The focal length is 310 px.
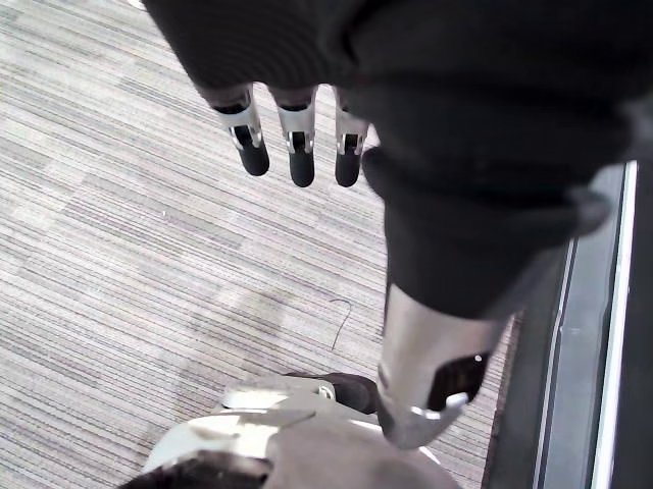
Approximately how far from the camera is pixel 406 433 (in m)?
0.104

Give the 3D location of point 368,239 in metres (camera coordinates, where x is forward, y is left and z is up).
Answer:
(0.648, -0.071, 0.032)

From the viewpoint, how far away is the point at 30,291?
0.542 metres

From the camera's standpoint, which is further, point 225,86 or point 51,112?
point 51,112

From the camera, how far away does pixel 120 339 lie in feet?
1.765

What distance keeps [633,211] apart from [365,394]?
580 millimetres

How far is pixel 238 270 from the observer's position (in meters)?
0.595

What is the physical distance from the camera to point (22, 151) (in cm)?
61.2

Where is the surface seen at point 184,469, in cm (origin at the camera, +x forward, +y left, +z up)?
(11.4, 5.6, -8.0)

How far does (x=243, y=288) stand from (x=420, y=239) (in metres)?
0.560

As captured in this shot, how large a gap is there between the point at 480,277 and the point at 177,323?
1.953ft

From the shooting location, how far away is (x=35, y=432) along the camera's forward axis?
0.485 metres

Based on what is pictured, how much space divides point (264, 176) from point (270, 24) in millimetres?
626

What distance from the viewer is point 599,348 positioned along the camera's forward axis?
19.15 inches

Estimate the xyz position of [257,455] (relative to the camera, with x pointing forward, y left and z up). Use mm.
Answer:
(127, 32, -83)

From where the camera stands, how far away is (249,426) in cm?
15.3

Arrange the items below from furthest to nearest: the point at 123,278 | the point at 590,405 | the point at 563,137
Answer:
1. the point at 123,278
2. the point at 590,405
3. the point at 563,137

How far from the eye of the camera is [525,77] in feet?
0.149

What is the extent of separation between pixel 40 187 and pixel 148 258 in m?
0.261

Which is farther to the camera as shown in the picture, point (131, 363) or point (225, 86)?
point (131, 363)

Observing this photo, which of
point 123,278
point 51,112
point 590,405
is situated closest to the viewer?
point 590,405

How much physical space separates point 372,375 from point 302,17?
57.7 cm

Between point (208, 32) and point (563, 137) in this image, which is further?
point (208, 32)
